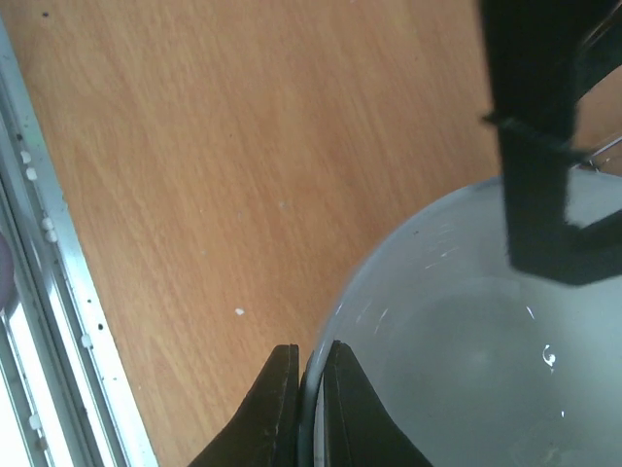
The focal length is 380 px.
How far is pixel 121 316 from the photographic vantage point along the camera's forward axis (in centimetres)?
22.9

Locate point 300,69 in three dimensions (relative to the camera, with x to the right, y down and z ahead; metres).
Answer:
(-0.005, -0.119, 0.283)

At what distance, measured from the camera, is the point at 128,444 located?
219mm

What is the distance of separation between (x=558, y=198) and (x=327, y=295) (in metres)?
0.20

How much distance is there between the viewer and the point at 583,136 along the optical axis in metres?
0.35

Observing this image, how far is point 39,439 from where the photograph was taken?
209mm

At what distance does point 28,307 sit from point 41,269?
0.88 inches

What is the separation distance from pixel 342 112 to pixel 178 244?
15.2 centimetres

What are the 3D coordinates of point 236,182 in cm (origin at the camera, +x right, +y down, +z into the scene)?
(-4.8, -3.3, 25.8)

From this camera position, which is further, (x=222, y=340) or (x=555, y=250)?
(x=222, y=340)

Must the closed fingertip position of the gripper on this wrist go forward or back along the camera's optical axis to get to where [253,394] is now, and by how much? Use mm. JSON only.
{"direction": "back", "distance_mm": 29}

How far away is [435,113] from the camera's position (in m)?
0.31

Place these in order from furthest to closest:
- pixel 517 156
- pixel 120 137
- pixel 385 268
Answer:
pixel 120 137 > pixel 385 268 > pixel 517 156

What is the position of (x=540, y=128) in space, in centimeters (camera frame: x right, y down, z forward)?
(3.7, -1.6, 6.0)

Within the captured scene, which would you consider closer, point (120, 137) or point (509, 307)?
point (509, 307)

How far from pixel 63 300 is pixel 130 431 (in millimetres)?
86

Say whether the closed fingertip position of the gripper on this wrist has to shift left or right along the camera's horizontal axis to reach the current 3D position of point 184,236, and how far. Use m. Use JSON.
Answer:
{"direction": "left", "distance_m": 0.080}

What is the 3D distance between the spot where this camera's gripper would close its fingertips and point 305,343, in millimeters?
163

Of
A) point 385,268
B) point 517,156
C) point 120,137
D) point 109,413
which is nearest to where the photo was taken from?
point 517,156

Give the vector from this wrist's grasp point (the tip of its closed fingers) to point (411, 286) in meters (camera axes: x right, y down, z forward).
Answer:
(0.033, -0.016, 0.030)

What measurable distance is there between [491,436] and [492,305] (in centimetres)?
4.5

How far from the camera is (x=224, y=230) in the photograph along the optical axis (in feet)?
0.82

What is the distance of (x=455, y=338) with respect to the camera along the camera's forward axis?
132mm

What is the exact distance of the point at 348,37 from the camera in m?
0.30

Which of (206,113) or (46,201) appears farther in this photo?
(206,113)

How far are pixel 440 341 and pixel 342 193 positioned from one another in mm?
160

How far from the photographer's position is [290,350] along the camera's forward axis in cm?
8.5
